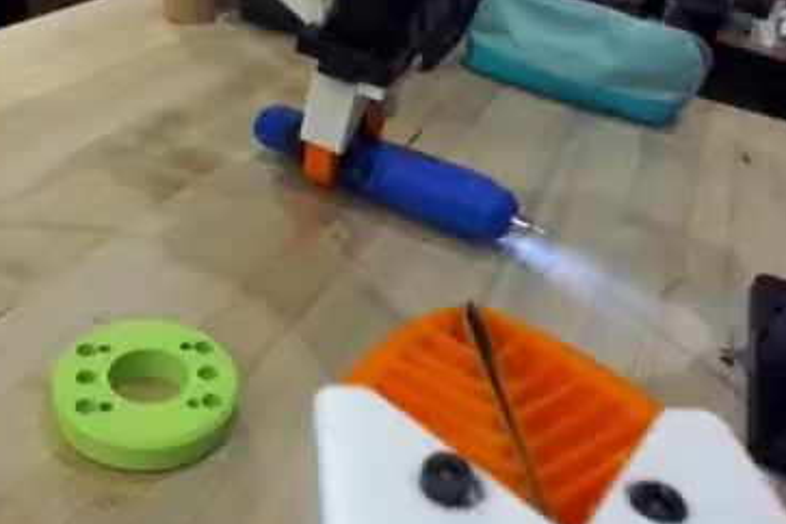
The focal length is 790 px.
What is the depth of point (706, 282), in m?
0.550
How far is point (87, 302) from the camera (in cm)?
45.3
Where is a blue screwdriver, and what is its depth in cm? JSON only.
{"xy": [421, 185], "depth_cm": 55.1}
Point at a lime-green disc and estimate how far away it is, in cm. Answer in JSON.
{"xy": [146, 386], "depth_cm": 39.4}
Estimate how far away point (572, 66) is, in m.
0.795
